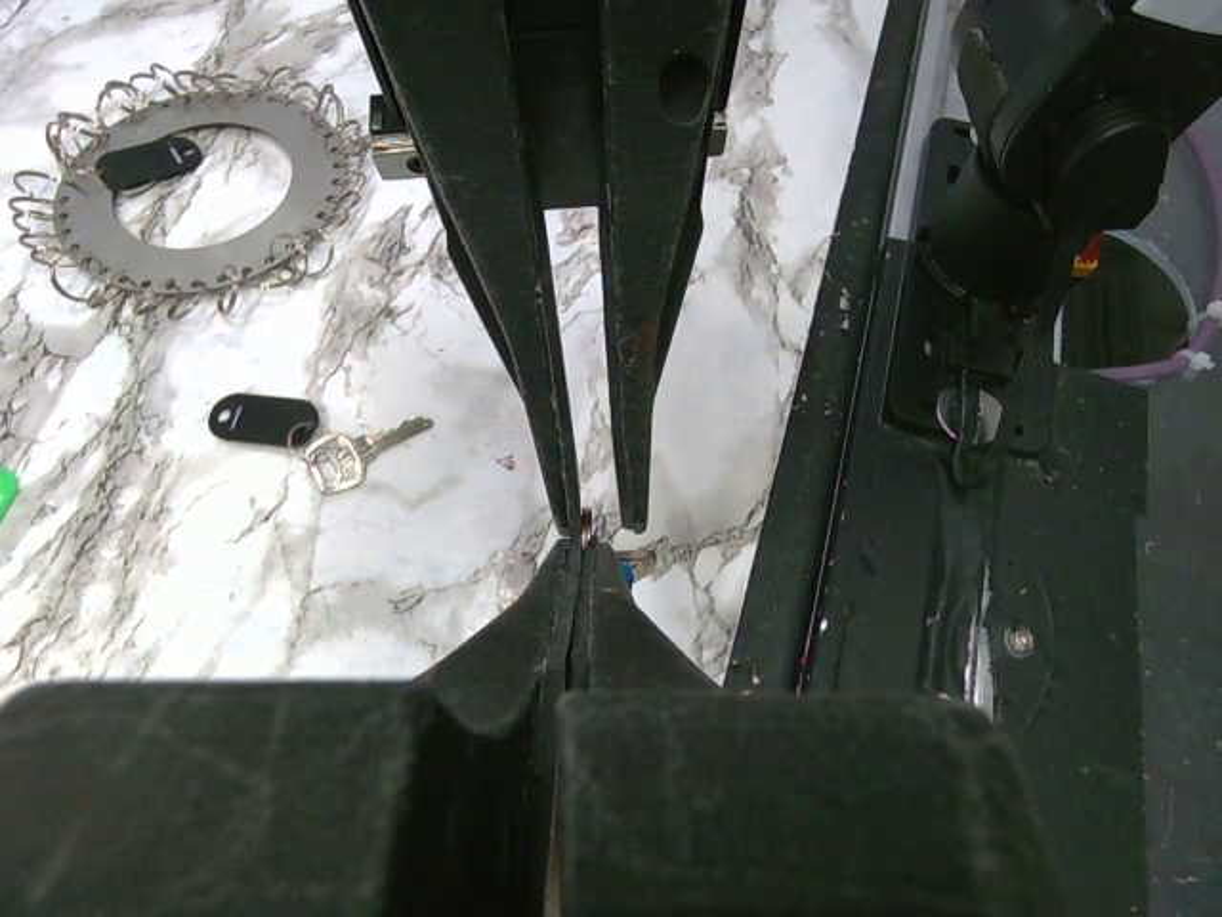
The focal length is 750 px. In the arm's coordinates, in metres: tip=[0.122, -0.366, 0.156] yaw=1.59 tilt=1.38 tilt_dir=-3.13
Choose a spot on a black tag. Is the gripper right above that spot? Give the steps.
Black tag: pixel (159, 161)
Going straight down, the gripper lands at: (584, 703)
Error right in the picture ≈ -0.219 m
Error up in the picture ≈ 0.261 m
Picture right, in the arm's axes = (cos(yaw), sin(yaw)) = (cos(1.59), sin(1.59)) = (-0.019, 1.000)
Picture up, in the arm's axes = (-sin(yaw), cos(yaw)) = (-1.000, -0.019)
Move = error right × picture right + error up × picture up = -0.219 × (-0.019, 1.000) + 0.261 × (-1.000, -0.019) = (-0.257, -0.224) m
Goal = tip + move = (0.122, -0.366) + (-0.257, -0.224) = (-0.135, -0.590) m
Distance to move = √((-0.257)² + (-0.224)²) = 0.341 m
Lined up (within 0.02 m)? 0.341 ≥ 0.02, so no
